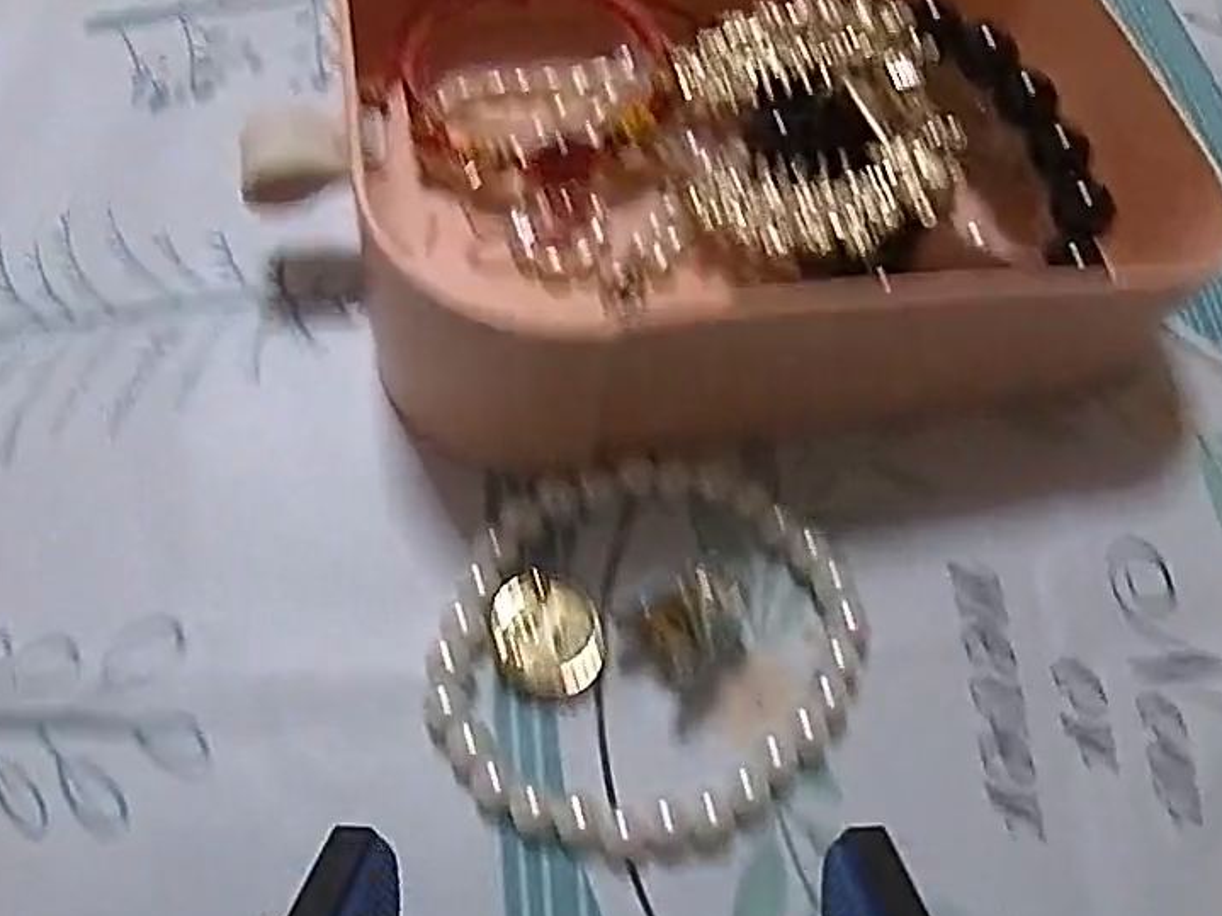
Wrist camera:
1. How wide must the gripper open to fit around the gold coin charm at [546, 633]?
Approximately 2 centimeters
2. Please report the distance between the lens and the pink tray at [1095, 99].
Approximately 22 centimeters
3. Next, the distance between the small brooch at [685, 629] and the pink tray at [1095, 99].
Approximately 17 centimeters
